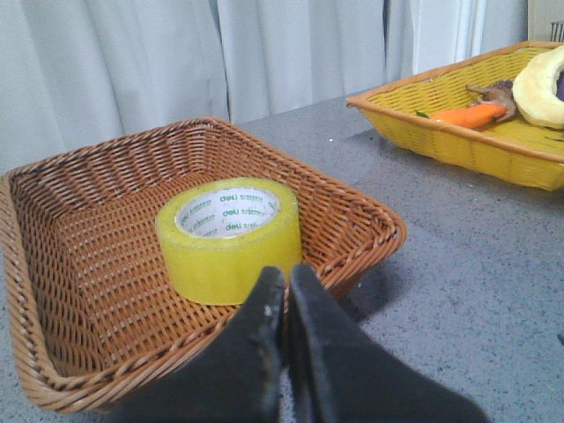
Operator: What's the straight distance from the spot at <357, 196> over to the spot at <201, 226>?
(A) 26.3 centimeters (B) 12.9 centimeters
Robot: (B)
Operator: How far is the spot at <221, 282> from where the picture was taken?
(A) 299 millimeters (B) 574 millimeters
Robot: (A)
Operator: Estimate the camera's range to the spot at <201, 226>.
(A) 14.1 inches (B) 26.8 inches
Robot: (A)
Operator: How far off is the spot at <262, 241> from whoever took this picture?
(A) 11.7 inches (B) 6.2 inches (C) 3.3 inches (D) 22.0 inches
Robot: (A)
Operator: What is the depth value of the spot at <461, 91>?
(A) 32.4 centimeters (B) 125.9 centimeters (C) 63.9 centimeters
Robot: (C)
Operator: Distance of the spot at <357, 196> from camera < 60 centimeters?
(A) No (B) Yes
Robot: (B)
